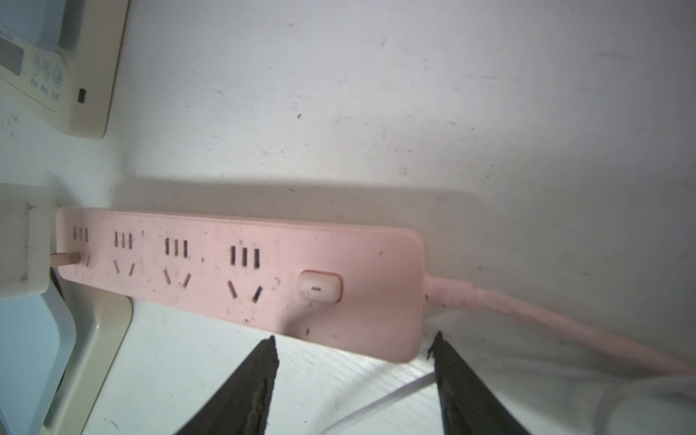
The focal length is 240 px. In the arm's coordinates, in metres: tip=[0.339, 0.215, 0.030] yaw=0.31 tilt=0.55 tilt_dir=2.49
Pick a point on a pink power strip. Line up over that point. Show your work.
Pink power strip: at (327, 284)
Where the gripper would land: (351, 355)
Error right in the picture ~ -0.009 m
Error up in the picture ~ 0.026 m
Picture right, in the arm's axes = (cos(yaw), sin(yaw)) = (cos(0.31), sin(0.31)) = (0.952, 0.305)
Picture up, in the arm's axes = (-sin(yaw), cos(yaw)) = (-0.305, 0.952)
Move = error right * picture right + error up * picture up = -0.009 * (0.952, 0.305) + 0.026 * (-0.305, 0.952) = (-0.016, 0.022) m
Goal = tip + move = (0.339, 0.215) + (-0.016, 0.022) = (0.323, 0.237) m
Distance to move = sqrt((-0.016)**2 + 0.022**2) = 0.027 m
Lined up before moving (within 0.02 m)? 0.027 >= 0.02, so no
